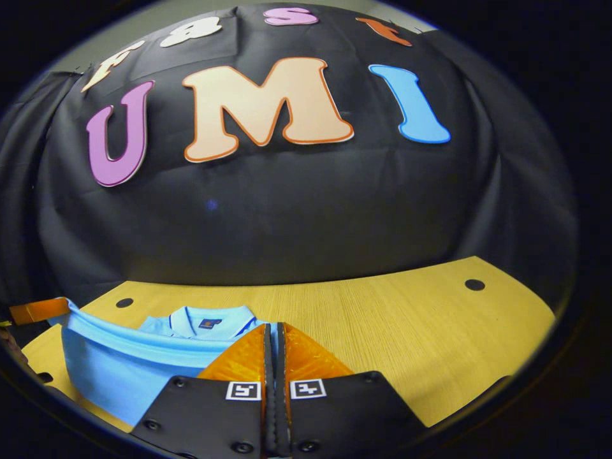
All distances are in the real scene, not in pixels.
Next, the distance between the point at column 130, row 319 and the point at column 417, row 316. Answer: Approximately 58.2 cm
does the point at column 164, row 266 sit further than 100 cm away from the lens Answer: No
From the camera's point of view, which is nearer: the point at column 252, row 322 or the point at column 340, row 176? Answer: The point at column 252, row 322
Depth reading at the point at column 417, row 316? Answer: Approximately 29.6 cm
Depth of the point at column 130, row 319 from the viewer? Answer: Approximately 27.5 cm
What distance separates the point at column 258, row 169 from the camera? Answer: Approximately 38.7 cm
How far is the point at column 428, row 190 from me, looking through this camera? Answer: Approximately 42.8 cm
